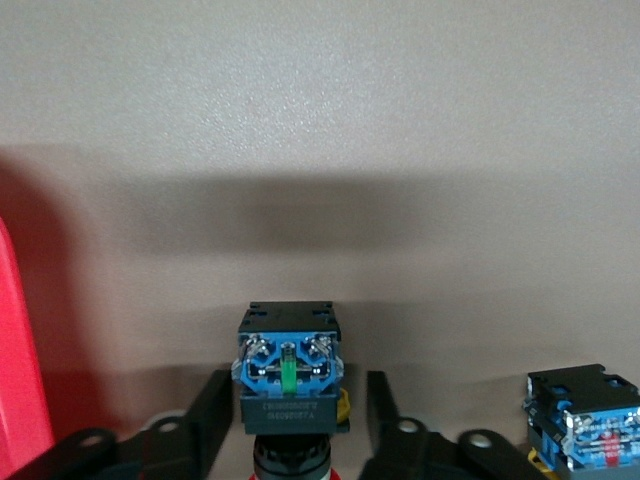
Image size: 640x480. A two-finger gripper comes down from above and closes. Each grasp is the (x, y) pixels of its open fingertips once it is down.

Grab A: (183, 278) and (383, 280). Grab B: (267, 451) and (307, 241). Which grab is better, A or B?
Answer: B

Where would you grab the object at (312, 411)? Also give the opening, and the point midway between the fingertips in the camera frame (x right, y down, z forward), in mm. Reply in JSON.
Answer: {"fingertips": [[210, 352], [365, 354]], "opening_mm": 58, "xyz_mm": [-13, 41, 147]}

